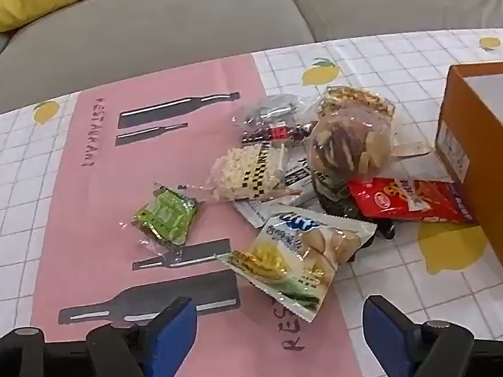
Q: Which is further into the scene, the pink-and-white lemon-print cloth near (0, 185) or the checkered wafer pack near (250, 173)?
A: The pink-and-white lemon-print cloth is further.
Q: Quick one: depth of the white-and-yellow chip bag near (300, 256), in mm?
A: Close to 352 mm.
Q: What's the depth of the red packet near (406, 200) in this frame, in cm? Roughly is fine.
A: I'd say 41 cm.
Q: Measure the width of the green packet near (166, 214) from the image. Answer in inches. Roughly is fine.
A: It's about 2 in across.
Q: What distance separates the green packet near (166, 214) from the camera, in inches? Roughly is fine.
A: Its depth is about 17 in.
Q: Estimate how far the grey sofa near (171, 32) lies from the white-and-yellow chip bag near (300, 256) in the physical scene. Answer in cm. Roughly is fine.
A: About 58 cm, straight-line.
